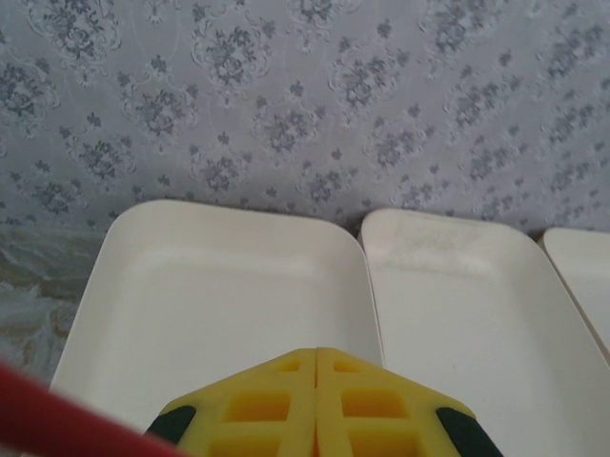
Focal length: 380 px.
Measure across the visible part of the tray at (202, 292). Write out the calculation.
Physical span ~ 27.3 cm
Edge pixels: (69, 337), (363, 256)
Span in pixels = sqrt((363 - 69)**2 + (337 - 256)**2) = 305 px
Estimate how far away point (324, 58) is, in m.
0.314
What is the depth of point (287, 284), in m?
0.440
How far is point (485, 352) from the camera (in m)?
0.446
